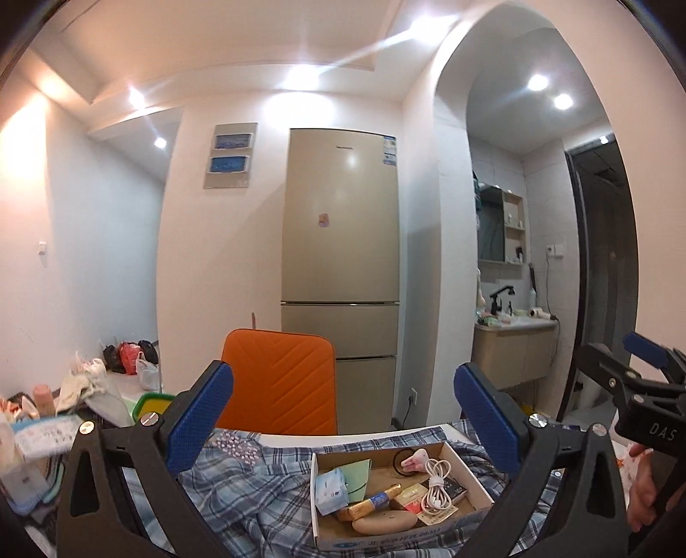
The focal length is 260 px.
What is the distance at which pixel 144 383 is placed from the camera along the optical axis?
1765mm

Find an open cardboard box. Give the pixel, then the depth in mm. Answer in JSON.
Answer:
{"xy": [458, 472], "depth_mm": 322}

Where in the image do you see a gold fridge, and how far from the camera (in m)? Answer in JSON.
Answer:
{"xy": [343, 258], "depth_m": 1.109}

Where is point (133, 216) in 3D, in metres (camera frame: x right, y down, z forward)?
(-2.535, -0.849, 2.392)

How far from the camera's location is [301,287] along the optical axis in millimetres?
1085

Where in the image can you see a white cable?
(437, 485)

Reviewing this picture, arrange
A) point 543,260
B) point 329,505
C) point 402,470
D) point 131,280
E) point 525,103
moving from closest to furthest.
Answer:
point 329,505 < point 402,470 < point 525,103 < point 543,260 < point 131,280

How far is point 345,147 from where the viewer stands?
3.602 ft

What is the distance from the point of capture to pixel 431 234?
1.372 meters

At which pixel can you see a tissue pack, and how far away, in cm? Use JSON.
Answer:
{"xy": [330, 489], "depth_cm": 27.6}

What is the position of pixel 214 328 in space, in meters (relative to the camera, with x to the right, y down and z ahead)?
(-0.807, 0.264, 1.515)

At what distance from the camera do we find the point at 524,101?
1.159 meters

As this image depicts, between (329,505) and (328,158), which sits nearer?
(329,505)

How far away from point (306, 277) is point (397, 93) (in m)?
1.565

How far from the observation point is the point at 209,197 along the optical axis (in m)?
1.483

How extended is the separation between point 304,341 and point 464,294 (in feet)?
3.100

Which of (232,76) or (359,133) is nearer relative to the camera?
(359,133)

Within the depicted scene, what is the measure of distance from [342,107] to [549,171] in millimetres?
1759

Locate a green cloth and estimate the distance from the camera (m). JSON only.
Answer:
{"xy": [358, 477], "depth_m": 0.317}

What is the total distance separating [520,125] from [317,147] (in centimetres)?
169.1

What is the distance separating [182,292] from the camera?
147.4 cm

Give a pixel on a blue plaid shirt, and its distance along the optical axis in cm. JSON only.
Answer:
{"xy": [249, 485], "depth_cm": 29.3}

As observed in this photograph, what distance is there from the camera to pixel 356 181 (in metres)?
1.110
